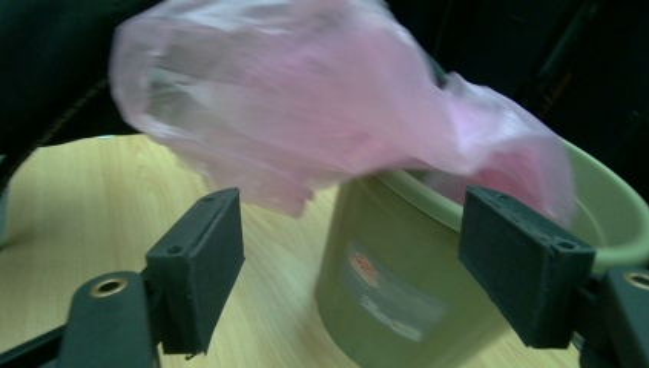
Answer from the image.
Find the distance between the bin at (384, 293) and the camera. Measure in mm. Number only.
231
Please verify whether the lens is less than 300 mm from the point at (405, 308).
Yes.
i need the depth for the point at (83, 57)
Measure in mm. Number only.
189
Need depth of the point at (146, 230) from the camera. Measure in mm. Number only.
352
For this image, determine the depth of the point at (34, 178). Measure in mm. Number only.
371
As seen in the photo, which lies farther from the camera: the point at (365, 353) or the point at (431, 221)?
point at (365, 353)
